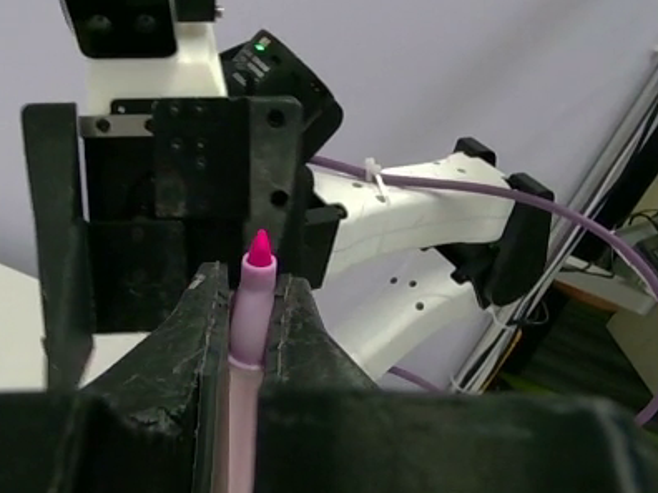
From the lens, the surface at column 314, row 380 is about 8.6 cm away.
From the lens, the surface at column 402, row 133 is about 74.8 cm away.
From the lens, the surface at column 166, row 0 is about 24.2 cm away.
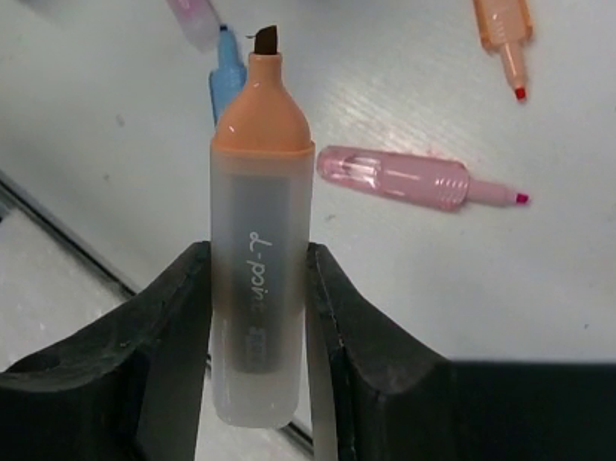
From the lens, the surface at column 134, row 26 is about 39.2 cm away.
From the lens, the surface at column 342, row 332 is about 9.1 cm away.
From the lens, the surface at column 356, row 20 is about 34.7 cm away.
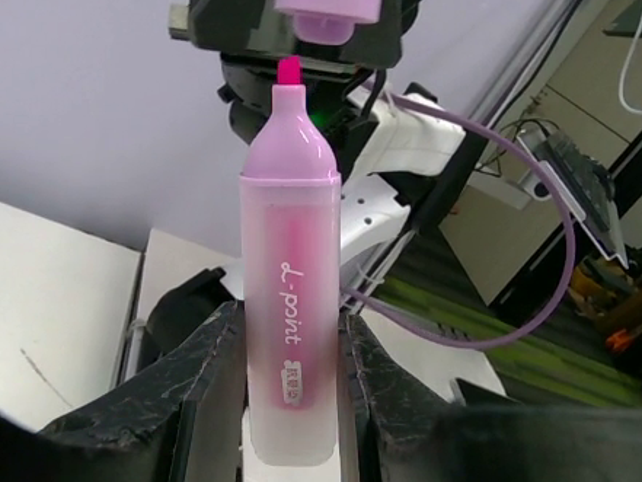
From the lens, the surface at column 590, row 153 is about 321.9 cm away.
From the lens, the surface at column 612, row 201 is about 84.3 cm away.
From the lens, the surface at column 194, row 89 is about 66.8 cm away.
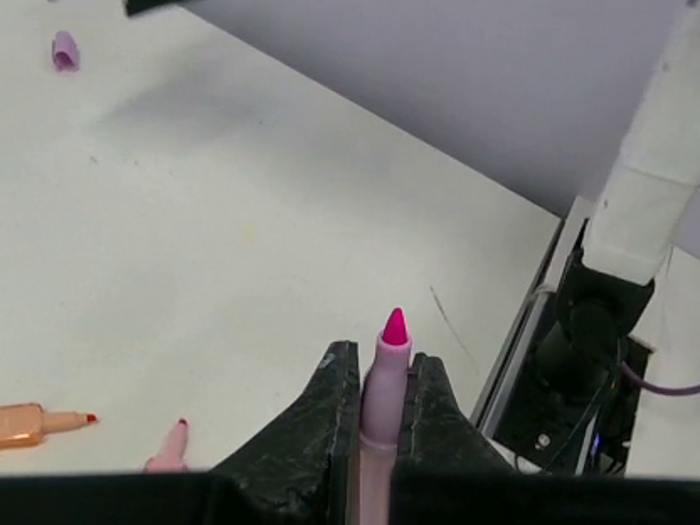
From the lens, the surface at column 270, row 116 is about 73.7 cm away.
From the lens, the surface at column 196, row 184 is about 62.9 cm away.
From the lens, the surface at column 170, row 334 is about 50.7 cm away.
